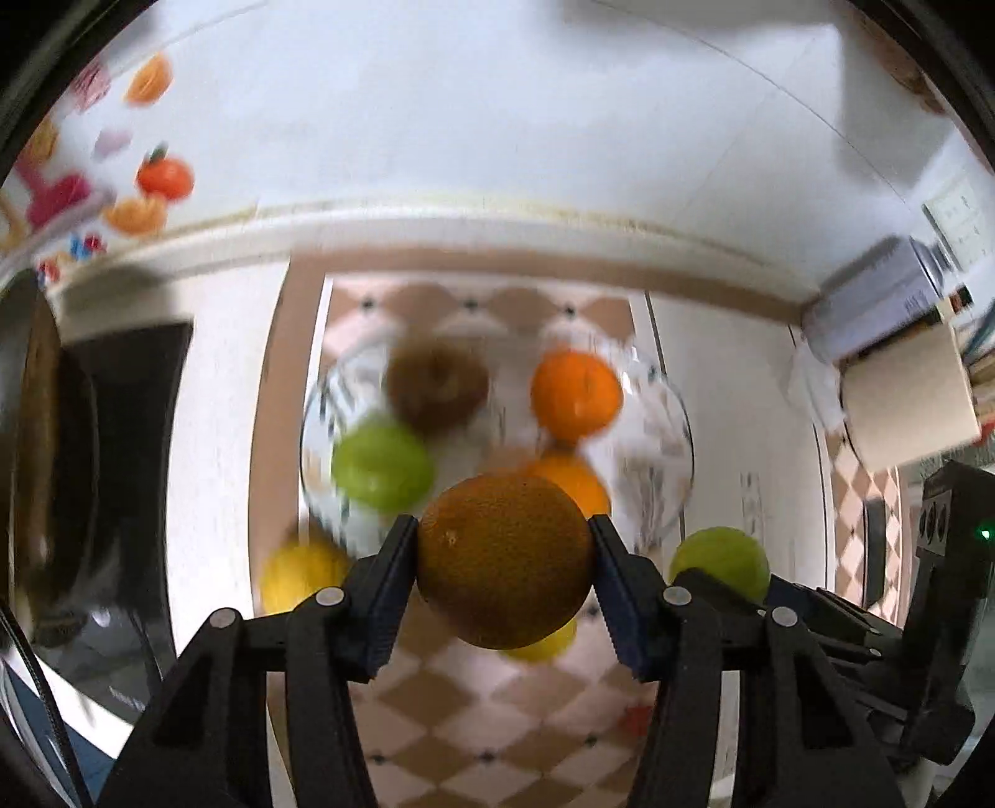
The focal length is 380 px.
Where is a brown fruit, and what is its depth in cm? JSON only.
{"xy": [435, 388], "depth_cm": 20.8}
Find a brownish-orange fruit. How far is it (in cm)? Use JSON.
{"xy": [504, 559], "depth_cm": 9.1}
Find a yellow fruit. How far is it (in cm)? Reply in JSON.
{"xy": [298, 571], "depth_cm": 17.9}
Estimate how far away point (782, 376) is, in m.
0.342
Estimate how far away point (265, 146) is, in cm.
17.8
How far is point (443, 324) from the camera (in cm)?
28.9
